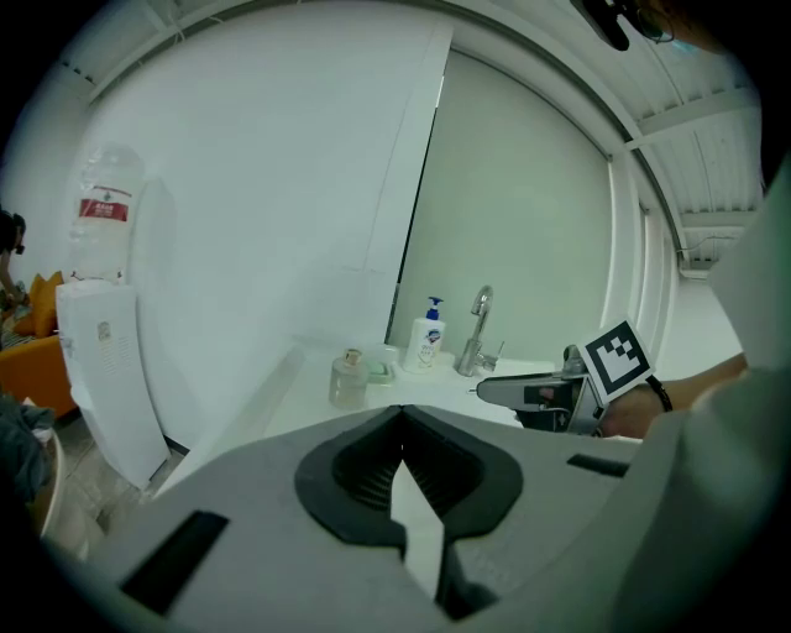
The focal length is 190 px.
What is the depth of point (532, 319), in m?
0.788
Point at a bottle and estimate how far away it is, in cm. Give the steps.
Location: (427, 330)
Opposite edges: (417, 372), (436, 296)
Span in the image = sqrt((436 - 417)^2 + (372 - 296)^2) = 78 px
Physical span ≈ 19.8 cm
Distance = focal length * physical span / span in the image = 190 * 19.8 / 78 = 48.2 cm
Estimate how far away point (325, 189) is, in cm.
43.5
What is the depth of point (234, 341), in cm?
46.1
